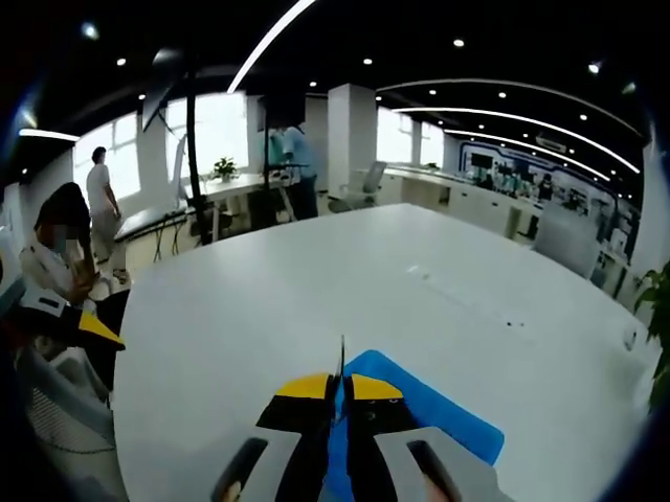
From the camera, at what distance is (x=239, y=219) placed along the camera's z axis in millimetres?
2519

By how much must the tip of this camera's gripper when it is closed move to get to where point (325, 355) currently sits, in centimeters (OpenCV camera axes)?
(-2.0, 4.9, 13.7)

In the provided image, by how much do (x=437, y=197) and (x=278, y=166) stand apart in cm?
253.9

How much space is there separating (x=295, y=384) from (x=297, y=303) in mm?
267

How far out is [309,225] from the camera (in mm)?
702

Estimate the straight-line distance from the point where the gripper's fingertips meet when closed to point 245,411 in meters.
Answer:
0.148

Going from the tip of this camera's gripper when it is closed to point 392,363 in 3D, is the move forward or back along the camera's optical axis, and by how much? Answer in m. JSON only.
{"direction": "forward", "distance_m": 0.063}

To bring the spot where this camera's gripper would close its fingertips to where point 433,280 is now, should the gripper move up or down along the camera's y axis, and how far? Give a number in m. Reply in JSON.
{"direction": "up", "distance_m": 0.033}

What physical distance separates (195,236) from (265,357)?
2000 millimetres

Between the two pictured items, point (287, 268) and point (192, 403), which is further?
point (287, 268)

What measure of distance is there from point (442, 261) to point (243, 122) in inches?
172.41

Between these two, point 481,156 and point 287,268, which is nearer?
point 287,268

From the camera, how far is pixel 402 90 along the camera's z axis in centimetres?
307.2

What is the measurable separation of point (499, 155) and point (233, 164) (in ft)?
18.846

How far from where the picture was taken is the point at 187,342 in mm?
257

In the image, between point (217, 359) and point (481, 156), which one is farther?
point (481, 156)

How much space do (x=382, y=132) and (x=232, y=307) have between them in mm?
4893

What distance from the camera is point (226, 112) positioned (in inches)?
117.05

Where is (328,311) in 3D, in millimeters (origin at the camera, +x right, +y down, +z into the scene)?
(-15, 69, 337)

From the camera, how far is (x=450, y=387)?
20.9 cm

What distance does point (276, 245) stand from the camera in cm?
56.1

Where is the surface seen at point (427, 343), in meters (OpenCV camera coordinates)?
(0.124, 0.106, 0.276)

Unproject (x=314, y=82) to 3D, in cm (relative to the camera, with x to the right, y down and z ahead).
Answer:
(-41.1, -327.2, 291.1)

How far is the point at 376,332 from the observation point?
299 mm

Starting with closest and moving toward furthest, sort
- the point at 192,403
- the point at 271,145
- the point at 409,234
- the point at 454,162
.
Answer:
the point at 192,403, the point at 409,234, the point at 271,145, the point at 454,162

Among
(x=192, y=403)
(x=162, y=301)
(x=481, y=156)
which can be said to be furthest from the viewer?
(x=481, y=156)

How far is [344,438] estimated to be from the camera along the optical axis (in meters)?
0.160
